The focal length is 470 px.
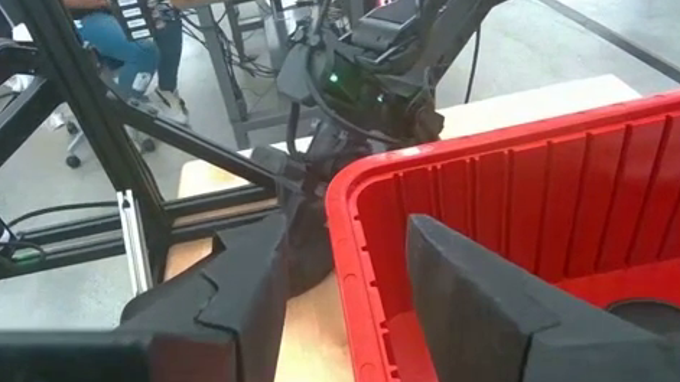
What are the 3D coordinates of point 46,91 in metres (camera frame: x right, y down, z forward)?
(-0.312, -0.106, 0.474)

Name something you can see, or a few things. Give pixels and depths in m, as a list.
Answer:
- person [119, 41]: 1.793 m

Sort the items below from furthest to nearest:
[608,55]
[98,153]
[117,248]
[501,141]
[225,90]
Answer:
1. [608,55]
2. [225,90]
3. [117,248]
4. [98,153]
5. [501,141]

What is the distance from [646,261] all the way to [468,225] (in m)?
0.217

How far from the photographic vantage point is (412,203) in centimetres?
41.0

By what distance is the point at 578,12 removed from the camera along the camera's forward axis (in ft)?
10.134

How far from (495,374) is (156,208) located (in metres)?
0.597

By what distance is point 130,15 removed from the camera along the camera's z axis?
67.54 inches

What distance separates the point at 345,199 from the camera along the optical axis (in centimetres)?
37.3

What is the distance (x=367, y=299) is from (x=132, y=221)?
387mm

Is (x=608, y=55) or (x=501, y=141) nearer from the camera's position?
(x=501, y=141)

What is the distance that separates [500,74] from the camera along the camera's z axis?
2.664 metres

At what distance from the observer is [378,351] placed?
0.275m

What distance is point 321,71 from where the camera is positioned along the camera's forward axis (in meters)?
0.454

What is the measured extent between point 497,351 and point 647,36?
130.97 inches

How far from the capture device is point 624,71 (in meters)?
2.525

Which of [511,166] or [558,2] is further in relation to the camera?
[558,2]

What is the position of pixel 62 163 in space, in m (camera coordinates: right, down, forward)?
(-1.451, -0.142, 2.360)
